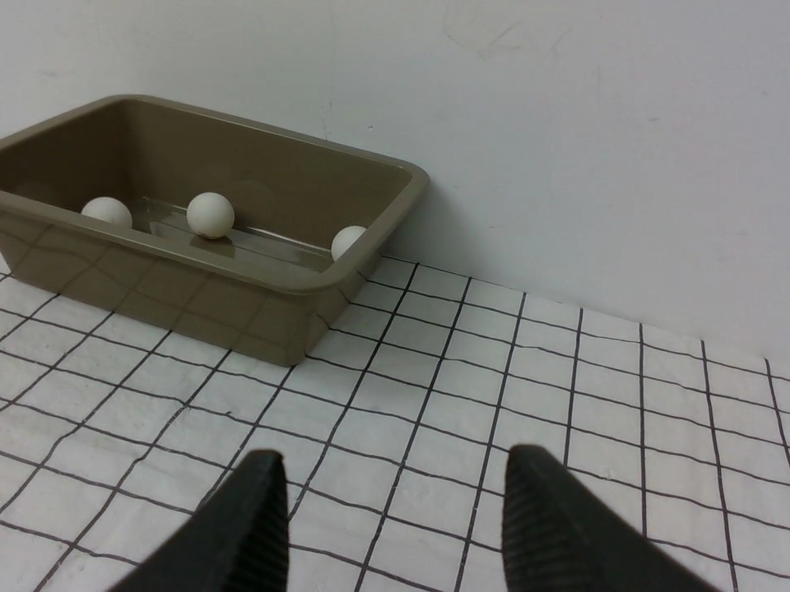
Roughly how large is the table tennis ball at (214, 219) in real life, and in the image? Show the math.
Physical size ≈ 4.0 cm
Edges: (193, 198), (227, 232)
Size in pixels = sqrt((227 - 193)^2 + (232 - 198)^2) = 48 px
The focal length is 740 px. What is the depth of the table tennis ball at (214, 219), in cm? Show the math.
Distance from the camera = focal length * physical size / size in pixels = 740 * 4.0 / 48 = 61.7 cm
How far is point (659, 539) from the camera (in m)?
0.431
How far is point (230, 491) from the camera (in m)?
0.099
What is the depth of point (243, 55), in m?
0.632
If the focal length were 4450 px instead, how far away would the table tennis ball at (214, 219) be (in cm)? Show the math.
Distance from the camera = focal length * physical size / size in pixels = 4450 * 4.0 / 48 = 370.8 cm
